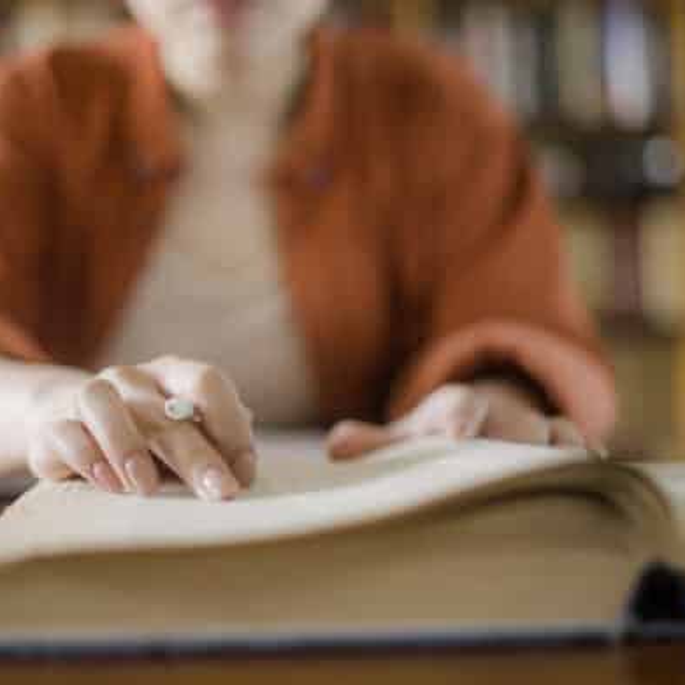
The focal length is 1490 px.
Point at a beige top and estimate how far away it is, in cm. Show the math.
Location: (223, 267)
Opposite edges: (220, 102), (259, 422)
Size in pixels = sqrt((259 - 220)^2 + (422 - 102)^2) = 322 px
Real size: about 24.4 cm
Distance from the camera = focal length * real size / size in pixels = 1490 * 24.4 / 322 = 112.9 cm
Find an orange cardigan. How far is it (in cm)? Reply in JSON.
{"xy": [343, 202], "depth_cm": 113.5}
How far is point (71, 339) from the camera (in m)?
1.120
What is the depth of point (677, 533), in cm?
58.4
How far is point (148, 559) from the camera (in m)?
0.574
